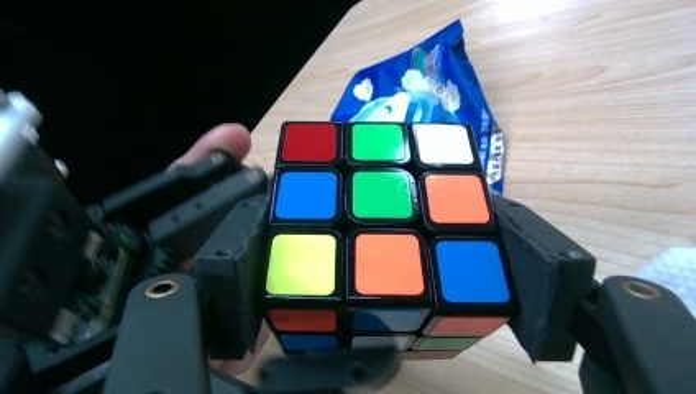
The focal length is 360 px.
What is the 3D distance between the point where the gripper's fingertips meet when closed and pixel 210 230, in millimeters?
71

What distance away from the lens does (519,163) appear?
0.764 feet

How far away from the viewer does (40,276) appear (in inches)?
3.86

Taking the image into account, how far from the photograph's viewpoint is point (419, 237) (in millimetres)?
84

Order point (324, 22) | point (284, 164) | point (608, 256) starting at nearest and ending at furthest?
point (284, 164) < point (608, 256) < point (324, 22)

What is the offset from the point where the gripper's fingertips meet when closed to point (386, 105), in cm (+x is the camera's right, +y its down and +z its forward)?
(2.2, -7.6, 16.1)

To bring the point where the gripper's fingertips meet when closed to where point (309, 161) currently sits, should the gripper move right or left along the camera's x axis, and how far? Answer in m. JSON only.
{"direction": "left", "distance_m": 0.019}

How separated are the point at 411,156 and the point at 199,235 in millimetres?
92

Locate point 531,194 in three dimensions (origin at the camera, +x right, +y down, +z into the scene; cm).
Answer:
(11.1, -0.1, 21.5)

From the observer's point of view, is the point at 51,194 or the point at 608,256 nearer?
the point at 51,194

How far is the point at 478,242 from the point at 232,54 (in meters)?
1.186

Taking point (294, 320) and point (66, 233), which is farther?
point (66, 233)

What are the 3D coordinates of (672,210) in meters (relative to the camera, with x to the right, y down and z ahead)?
(0.155, 0.007, 0.169)

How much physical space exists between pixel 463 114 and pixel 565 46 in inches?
3.99

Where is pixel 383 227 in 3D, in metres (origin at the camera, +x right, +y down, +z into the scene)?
(0.009, 0.007, 0.087)

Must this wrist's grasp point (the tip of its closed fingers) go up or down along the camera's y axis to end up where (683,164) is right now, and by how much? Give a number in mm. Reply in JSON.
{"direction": "up", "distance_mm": 23}

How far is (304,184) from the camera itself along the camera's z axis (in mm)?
92

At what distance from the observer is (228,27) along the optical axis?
109.7cm

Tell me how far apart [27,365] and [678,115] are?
1.011ft

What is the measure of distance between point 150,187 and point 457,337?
12.8 centimetres

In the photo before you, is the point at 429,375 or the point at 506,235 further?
the point at 429,375

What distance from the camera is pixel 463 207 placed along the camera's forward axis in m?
0.089

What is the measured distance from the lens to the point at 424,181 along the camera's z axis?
0.305 ft

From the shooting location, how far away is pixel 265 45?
118.5cm

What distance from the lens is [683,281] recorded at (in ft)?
0.495

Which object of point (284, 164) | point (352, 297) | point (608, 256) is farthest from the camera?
point (608, 256)

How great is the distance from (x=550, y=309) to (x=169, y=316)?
0.226ft
